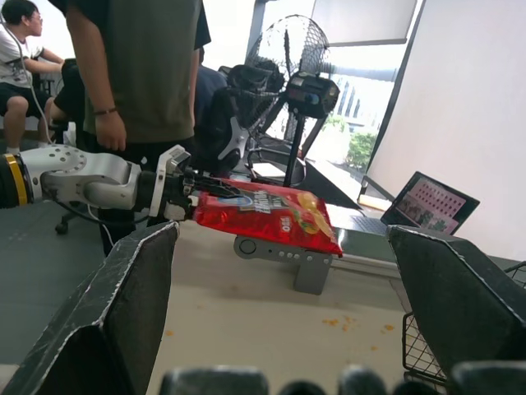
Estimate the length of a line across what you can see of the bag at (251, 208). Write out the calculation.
Physical span ≈ 18.9 cm
Edge pixels: (200, 198), (330, 225)
Apparent span = √((330 − 200)² + (225 − 198)²) = 133 px
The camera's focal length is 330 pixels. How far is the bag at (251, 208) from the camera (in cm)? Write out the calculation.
Depth = focal length × physical span ÷ apparent span = 330 × 18.9 ÷ 133 = 46.9 cm
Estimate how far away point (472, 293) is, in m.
0.07
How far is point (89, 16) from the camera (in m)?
0.85
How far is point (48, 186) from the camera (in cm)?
36.4
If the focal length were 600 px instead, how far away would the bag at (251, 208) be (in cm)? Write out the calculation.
Depth = focal length × physical span ÷ apparent span = 600 × 18.9 ÷ 133 = 85.3 cm
